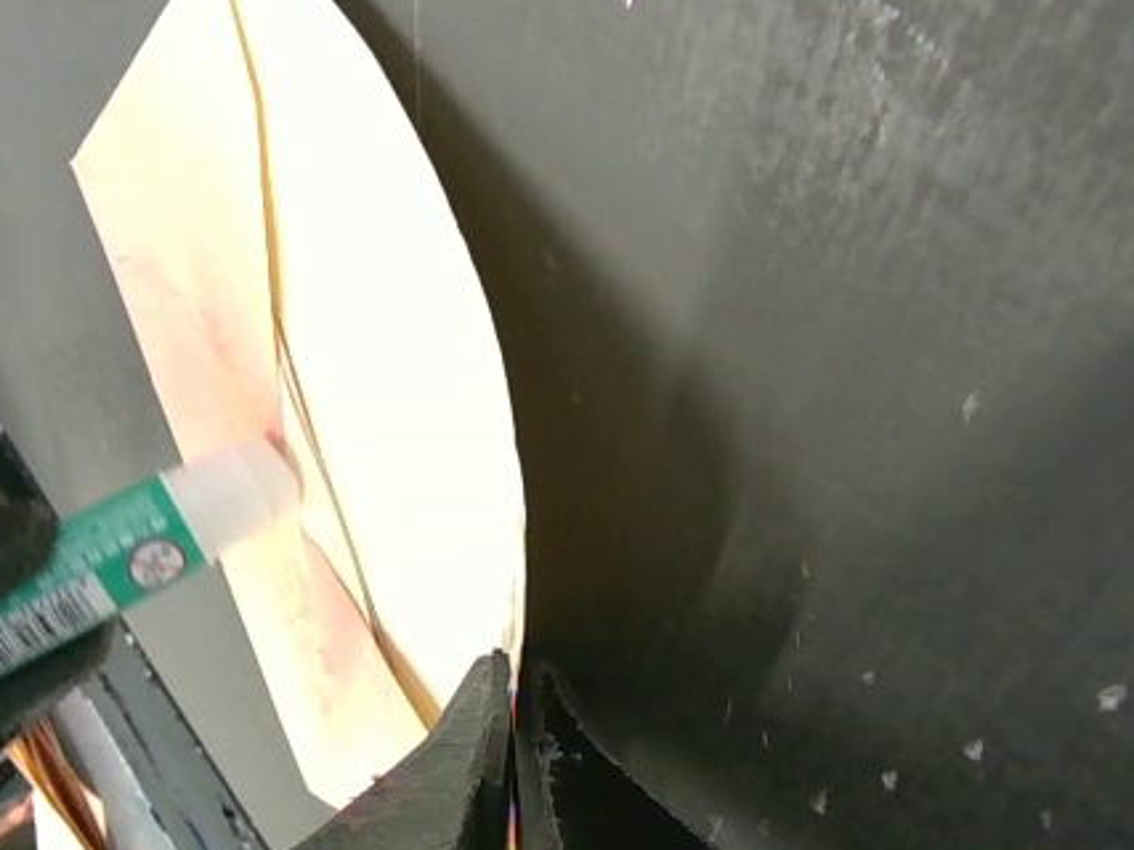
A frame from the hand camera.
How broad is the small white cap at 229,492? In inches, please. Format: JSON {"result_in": 0.8}
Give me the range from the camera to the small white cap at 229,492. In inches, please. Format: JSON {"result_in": 7.4}
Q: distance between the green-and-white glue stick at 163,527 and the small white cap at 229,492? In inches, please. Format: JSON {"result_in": 0.5}
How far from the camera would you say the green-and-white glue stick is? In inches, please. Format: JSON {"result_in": 7.2}
